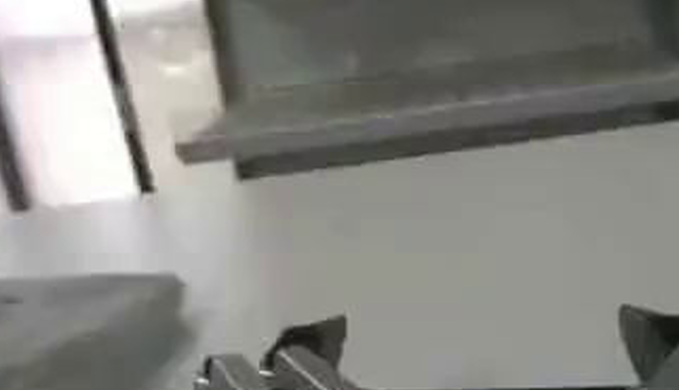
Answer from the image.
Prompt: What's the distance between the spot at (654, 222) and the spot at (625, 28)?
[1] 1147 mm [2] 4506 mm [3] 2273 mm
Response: 1

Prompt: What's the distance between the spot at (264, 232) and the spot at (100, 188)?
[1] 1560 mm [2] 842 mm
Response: 1

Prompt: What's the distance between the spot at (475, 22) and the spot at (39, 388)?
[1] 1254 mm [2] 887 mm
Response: 1

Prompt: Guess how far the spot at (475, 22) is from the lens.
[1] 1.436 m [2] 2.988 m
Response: 1

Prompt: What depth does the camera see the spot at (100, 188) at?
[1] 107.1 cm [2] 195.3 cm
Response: 2

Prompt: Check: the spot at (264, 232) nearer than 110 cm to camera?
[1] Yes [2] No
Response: 1

